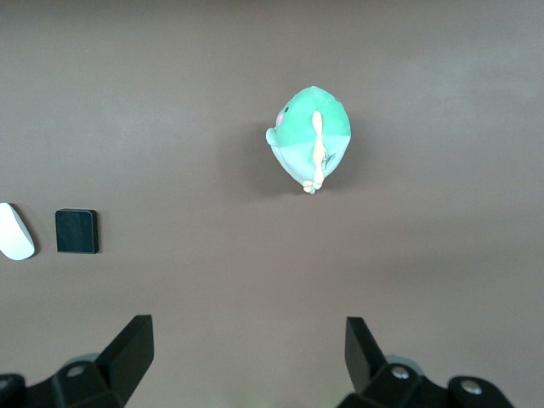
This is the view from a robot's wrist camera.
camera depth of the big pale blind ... Not in frame.
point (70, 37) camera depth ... 58.6 cm.
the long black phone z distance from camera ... Not in the image.
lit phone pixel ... Not visible.
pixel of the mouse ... (15, 232)
